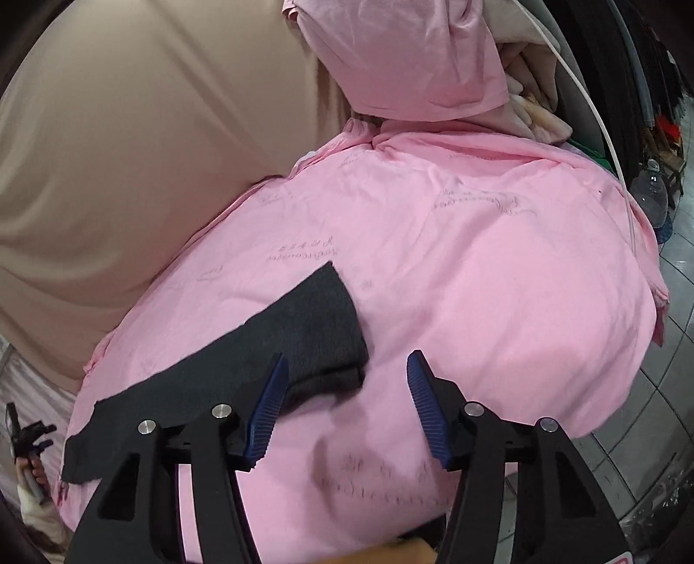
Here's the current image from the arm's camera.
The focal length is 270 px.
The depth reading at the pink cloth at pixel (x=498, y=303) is 5.2 inches.
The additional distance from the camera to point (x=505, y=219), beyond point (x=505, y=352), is 2.4 inches.
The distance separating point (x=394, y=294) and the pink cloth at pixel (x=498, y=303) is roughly 2.7 inches.
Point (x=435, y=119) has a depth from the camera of 11.8 inches.
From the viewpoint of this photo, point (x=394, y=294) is 7.0 inches away.
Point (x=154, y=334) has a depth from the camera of 16.5 inches.
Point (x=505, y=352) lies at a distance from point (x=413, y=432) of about 2.3 inches.
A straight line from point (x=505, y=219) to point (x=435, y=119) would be 8.7 inches long.
